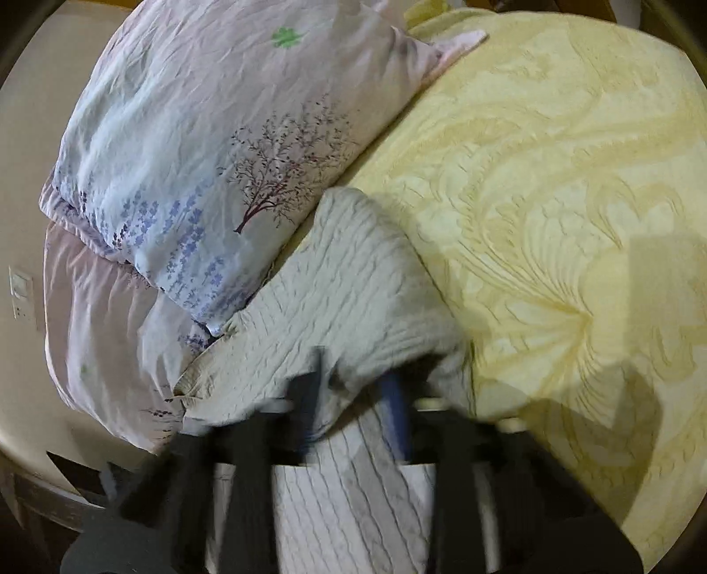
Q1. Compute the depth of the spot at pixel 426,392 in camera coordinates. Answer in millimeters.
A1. approx. 88 mm

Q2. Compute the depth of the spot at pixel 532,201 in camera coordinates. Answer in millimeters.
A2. approx. 107 mm

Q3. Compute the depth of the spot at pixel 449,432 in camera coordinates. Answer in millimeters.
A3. approx. 65 mm

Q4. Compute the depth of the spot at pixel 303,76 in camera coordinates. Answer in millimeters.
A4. approx. 165 mm

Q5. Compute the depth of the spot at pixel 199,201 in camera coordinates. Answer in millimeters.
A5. approx. 204 mm

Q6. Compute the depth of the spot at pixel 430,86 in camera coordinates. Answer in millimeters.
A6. approx. 201 mm

